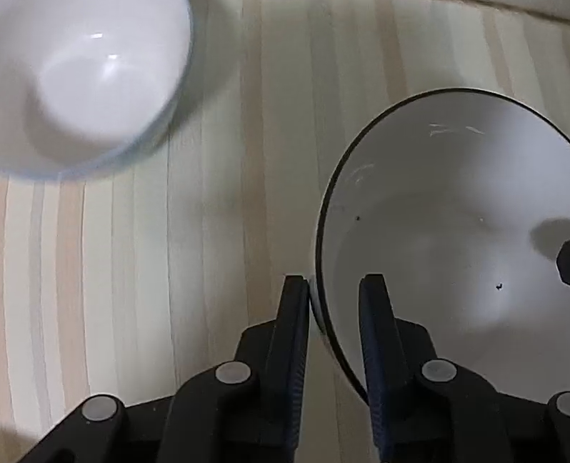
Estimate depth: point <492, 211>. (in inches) The range from the camera to point <492, 211> is 6.4 in.
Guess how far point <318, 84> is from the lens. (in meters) From the viewpoint of this photo, point <318, 84> is 0.239 m away.
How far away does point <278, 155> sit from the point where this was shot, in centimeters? The range from the camera to point <278, 155> is 23.0 cm.
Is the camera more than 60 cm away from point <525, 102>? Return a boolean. false
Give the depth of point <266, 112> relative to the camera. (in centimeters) The z-distance from the camera to point <266, 112> is 23.2 cm.
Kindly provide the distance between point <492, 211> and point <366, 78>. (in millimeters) The estimated distance from point <366, 78> to point <492, 211> is 122 mm.
